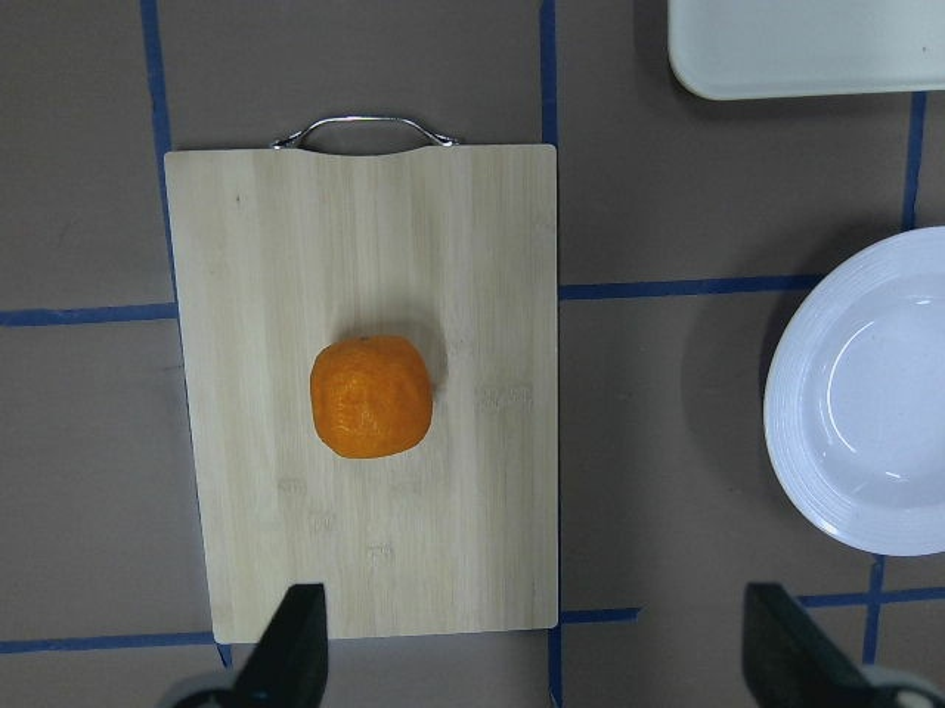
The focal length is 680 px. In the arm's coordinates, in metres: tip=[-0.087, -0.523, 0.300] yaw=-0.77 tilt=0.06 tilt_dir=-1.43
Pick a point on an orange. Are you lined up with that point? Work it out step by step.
Orange: at (372, 397)
Spot straight below the gripper: (476, 378)
Offset right in the image: about -0.061 m
Offset up in the image: about 0.004 m
Image right, in the arm's axes = (cos(yaw), sin(yaw)) = (cos(-0.77), sin(-0.77)) = (0.718, -0.696)
Image up, in the arm's axes = (-sin(yaw), cos(yaw)) = (0.696, 0.718)
Move = offset right * image right + offset up * image up = -0.061 * (0.718, -0.696) + 0.004 * (0.696, 0.718) = (-0.041, 0.045) m
New position = tip + move = (-0.087, -0.523) + (-0.041, 0.045) = (-0.128, -0.478) m
Length of the move = sqrt((-0.041)^2 + 0.045^2) = 0.061 m
Lined up (within 0.02 m)? 0.061 >= 0.02, so no
